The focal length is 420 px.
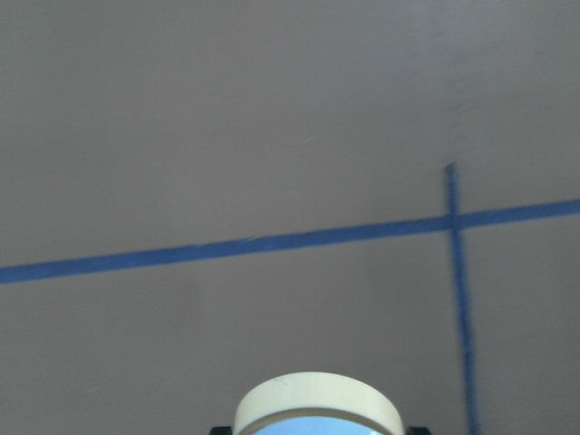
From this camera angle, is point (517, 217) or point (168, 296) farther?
point (517, 217)

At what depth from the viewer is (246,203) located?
0.918 feet

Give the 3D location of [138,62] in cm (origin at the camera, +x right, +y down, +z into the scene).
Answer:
(-10.2, -10.5, 28.1)

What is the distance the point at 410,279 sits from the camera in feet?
0.938

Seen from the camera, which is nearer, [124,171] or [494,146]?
[124,171]

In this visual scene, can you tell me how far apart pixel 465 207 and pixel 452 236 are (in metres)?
0.023

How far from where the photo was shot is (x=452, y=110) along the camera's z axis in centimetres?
29.8

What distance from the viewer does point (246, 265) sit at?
10.92 inches

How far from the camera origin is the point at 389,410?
6.36 inches

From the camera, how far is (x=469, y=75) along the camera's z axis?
30.2cm

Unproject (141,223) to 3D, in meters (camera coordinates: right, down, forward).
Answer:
(-0.096, 0.002, 0.273)

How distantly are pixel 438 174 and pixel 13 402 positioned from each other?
312 millimetres

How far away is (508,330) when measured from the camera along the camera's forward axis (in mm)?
293

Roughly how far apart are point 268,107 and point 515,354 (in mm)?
242

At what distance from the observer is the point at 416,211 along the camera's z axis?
0.951 feet

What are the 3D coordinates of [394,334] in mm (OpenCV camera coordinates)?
(70, 77, 282)

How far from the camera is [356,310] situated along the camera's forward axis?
281 mm

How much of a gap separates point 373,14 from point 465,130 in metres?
0.104

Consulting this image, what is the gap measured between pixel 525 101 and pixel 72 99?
0.315 m

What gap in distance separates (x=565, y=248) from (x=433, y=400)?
0.145 m
